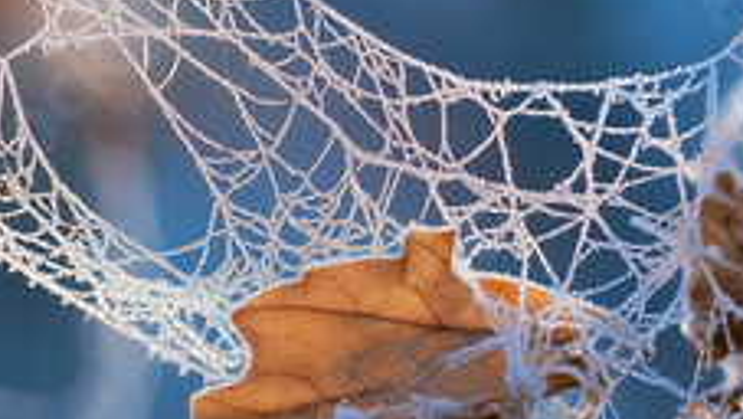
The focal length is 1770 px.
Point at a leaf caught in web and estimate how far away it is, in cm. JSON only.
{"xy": [394, 361], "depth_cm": 25.1}
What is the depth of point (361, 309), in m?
0.251
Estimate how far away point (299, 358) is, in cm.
24.9
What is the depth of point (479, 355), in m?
0.250
